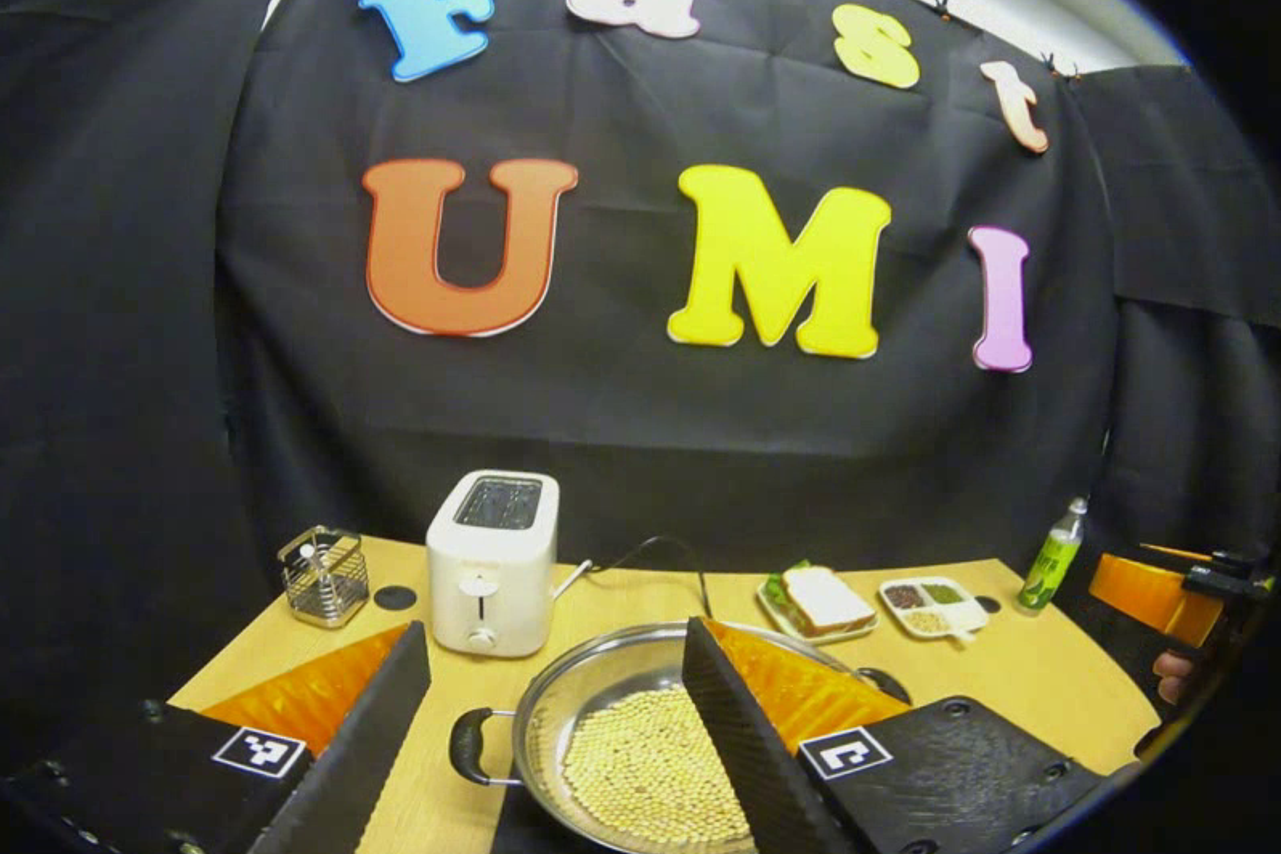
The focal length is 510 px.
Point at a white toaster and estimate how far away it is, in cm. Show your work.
Position in the image: (490, 562)
Edges: (427, 559), (552, 567)
Apparent size = √((552 − 427)² + (567 − 559)²) = 125 px
True size ≈ 12.0 cm
Depth = focal length × true size ÷ apparent size = 510 × 12.0 ÷ 125 = 49.0 cm
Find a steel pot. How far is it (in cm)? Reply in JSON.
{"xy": [561, 703], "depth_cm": 31.7}
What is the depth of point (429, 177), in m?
0.690
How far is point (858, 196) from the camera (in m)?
0.692
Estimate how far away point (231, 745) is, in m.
0.060
